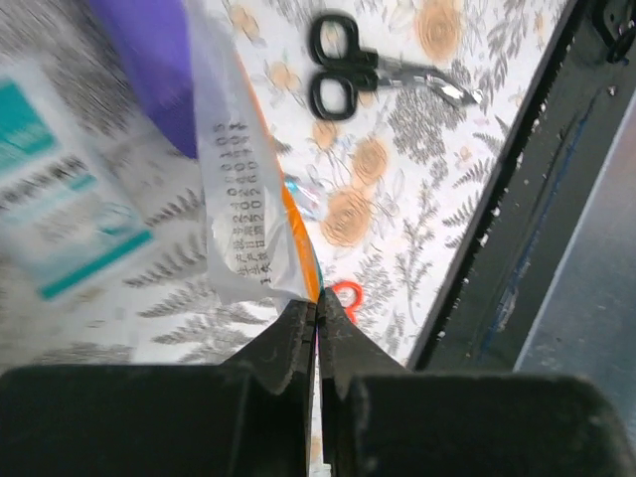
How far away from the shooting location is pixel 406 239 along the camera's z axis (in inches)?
12.59

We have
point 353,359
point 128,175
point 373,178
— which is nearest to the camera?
point 353,359

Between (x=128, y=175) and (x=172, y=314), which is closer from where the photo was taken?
(x=128, y=175)

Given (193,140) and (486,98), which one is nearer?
(193,140)

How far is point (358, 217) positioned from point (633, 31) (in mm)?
336

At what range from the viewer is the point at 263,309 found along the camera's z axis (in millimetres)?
271

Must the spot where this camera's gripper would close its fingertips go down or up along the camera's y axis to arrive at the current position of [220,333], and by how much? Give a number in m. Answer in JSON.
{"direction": "down", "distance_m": 0.037}

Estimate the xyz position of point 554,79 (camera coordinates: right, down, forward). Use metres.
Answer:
(0.205, -0.138, 0.368)

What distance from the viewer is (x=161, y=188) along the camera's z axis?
227 millimetres

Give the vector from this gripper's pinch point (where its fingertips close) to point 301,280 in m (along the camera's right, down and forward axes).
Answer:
(-0.004, -0.007, -0.019)

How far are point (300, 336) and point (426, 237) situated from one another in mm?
250

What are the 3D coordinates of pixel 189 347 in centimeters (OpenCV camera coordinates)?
(-7.6, 6.4, 25.1)

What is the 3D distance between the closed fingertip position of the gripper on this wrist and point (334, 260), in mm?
143

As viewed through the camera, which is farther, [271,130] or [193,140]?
[271,130]

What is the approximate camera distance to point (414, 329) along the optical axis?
343mm

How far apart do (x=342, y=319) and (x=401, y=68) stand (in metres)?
0.226

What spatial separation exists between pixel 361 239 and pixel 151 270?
0.454 feet

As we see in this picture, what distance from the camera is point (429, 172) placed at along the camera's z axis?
1.042ft

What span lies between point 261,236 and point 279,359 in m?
0.053

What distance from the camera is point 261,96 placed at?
0.798 ft

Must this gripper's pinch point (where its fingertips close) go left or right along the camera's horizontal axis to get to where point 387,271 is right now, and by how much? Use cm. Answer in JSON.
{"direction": "right", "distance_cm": 5.2}

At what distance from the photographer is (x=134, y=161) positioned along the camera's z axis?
0.715 feet

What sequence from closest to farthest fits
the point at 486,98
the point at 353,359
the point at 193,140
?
1. the point at 353,359
2. the point at 193,140
3. the point at 486,98

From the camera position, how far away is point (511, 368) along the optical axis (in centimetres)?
41.8

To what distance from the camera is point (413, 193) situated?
31.4 centimetres

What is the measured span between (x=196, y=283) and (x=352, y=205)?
11.3 centimetres

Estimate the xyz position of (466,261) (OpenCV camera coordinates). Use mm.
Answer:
(125, 20, 359)
